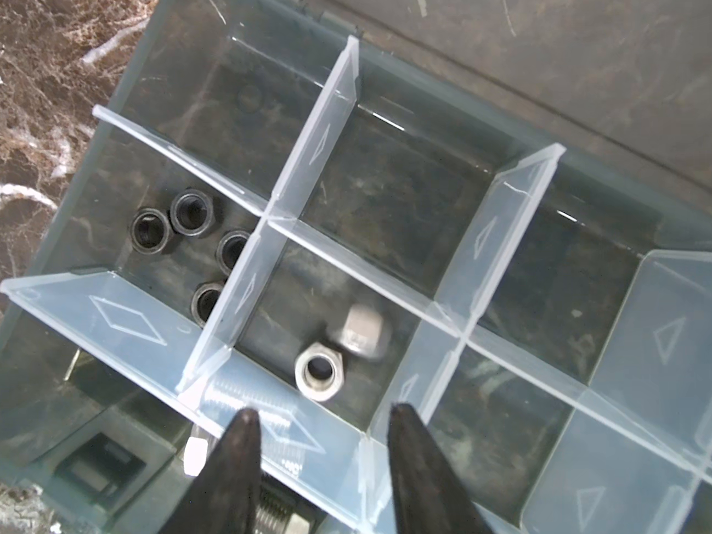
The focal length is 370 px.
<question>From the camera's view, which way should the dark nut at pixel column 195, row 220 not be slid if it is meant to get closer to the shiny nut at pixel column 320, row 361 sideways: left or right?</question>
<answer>left</answer>
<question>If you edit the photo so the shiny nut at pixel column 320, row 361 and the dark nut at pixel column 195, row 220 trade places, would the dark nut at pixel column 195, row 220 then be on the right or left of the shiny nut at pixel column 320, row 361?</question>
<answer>right</answer>
